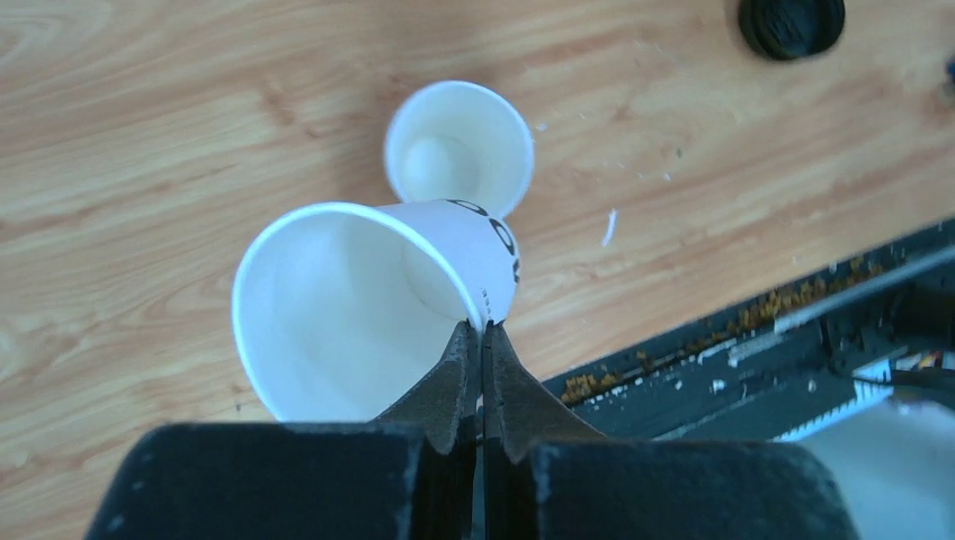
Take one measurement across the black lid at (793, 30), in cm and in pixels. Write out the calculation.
True size ≈ 9.2 cm
Edge pixels: (741, 30), (841, 30)
Size in pixels = 841 - 741 = 100 px
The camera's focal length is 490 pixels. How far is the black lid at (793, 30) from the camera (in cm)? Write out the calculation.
Depth = focal length × true size / size in pixels = 490 × 9.2 / 100 = 45.1 cm
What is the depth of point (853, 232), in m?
0.494
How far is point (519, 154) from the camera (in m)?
0.316
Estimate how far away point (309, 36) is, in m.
0.368
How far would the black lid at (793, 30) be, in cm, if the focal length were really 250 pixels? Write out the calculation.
Depth = focal length × true size / size in pixels = 250 × 9.2 / 100 = 23.0 cm
